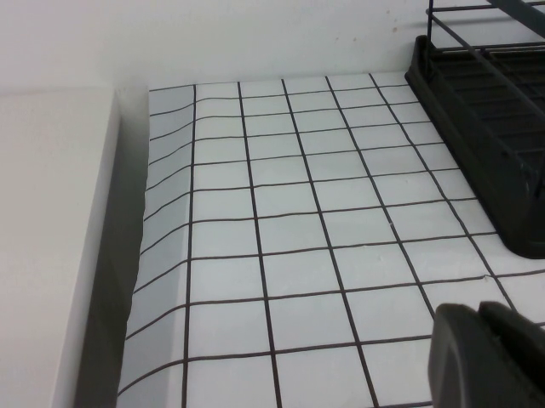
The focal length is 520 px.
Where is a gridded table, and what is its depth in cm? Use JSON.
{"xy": [281, 256], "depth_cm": 36.7}
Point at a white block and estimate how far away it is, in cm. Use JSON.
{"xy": [51, 239], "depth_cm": 38.0}
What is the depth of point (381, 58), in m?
0.58
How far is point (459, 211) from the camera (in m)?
0.40
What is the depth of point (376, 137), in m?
0.49
